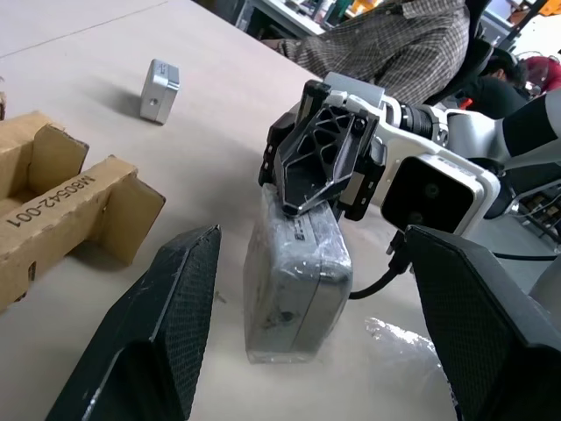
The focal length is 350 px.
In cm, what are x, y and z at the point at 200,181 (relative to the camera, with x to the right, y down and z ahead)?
(-6.2, -2.3, 26.5)

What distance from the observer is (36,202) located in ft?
0.467

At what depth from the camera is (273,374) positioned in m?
0.182

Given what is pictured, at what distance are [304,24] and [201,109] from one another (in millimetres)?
1051

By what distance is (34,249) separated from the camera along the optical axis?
0.135 metres

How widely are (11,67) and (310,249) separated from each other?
11.19 inches

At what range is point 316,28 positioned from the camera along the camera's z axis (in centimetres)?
126.7

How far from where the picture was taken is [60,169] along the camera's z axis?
17.0cm

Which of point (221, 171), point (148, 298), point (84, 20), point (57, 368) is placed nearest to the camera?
point (148, 298)

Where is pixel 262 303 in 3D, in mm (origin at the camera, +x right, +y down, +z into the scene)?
(-5, 26, 97)

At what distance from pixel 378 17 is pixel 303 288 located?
102.0 centimetres

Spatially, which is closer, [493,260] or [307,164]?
[493,260]

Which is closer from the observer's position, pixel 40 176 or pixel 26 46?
pixel 40 176

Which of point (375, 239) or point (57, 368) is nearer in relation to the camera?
point (57, 368)

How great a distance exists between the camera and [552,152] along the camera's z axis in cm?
29.8

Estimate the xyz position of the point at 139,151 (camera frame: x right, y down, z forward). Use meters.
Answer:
(-0.105, -0.046, 0.257)

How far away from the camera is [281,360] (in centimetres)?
11.1

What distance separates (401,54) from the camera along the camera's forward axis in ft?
2.799

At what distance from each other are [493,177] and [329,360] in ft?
0.447

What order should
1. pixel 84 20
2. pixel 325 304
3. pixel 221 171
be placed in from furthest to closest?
pixel 84 20, pixel 221 171, pixel 325 304

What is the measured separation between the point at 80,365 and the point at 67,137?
5.47 inches

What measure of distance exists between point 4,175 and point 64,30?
0.241 metres

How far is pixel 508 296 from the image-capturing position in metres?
0.064
